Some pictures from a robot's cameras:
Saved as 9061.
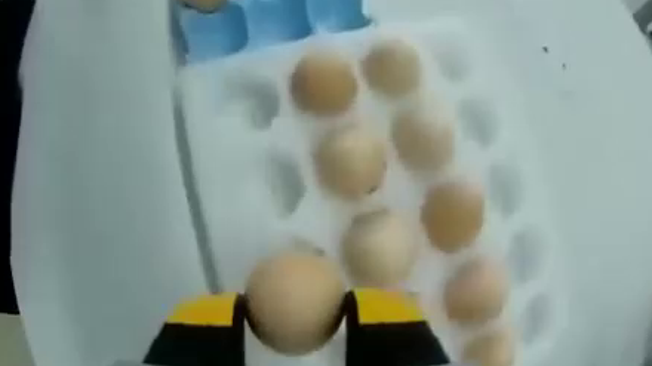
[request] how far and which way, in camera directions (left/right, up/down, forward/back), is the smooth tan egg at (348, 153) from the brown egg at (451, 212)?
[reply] Left 6.2 cm, up 3.5 cm, forward 0.5 cm
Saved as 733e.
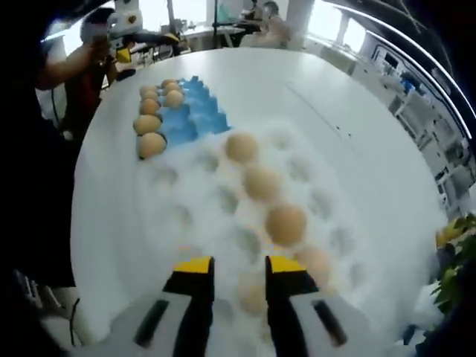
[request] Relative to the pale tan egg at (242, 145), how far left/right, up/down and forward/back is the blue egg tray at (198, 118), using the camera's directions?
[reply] Left 6.4 cm, up 5.4 cm, forward 3.9 cm
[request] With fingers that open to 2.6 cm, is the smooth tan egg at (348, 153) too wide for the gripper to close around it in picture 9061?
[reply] Yes
